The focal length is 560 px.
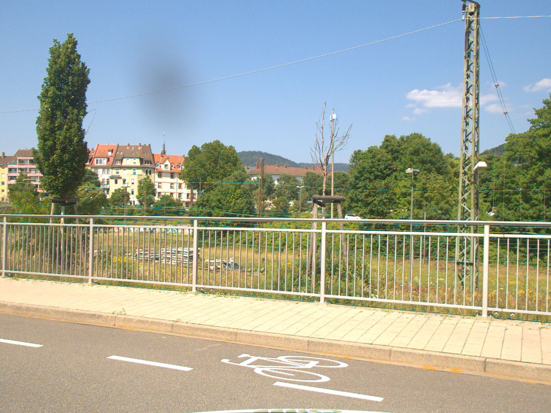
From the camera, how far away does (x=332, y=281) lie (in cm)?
1006

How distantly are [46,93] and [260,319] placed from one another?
9.05m

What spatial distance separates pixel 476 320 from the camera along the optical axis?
755 cm

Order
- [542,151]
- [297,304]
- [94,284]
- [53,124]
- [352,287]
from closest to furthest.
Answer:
[297,304], [352,287], [94,284], [53,124], [542,151]

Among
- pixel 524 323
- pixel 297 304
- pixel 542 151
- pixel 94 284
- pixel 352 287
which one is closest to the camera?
pixel 524 323

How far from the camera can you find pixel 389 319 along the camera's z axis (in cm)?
773

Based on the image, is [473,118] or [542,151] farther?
[542,151]

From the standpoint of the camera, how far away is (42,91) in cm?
1356

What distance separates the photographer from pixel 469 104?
22.4 meters

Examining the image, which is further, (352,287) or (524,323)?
(352,287)

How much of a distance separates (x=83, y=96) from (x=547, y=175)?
76.6 meters

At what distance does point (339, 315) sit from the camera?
26.5 ft

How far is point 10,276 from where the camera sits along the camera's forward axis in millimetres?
12255

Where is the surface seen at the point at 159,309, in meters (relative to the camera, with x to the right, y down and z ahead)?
(-1.77, 1.50, 8.50)

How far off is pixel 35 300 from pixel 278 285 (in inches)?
165

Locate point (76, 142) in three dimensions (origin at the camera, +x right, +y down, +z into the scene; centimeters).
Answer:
(-490, -149, 1359)

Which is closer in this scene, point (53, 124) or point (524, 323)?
point (524, 323)

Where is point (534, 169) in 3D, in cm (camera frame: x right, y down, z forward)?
(3614, -488, 7806)

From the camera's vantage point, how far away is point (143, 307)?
28.3ft

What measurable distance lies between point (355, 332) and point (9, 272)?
8.36m

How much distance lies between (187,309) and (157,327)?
88cm

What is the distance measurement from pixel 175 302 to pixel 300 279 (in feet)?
9.91

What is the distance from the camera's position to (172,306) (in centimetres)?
867
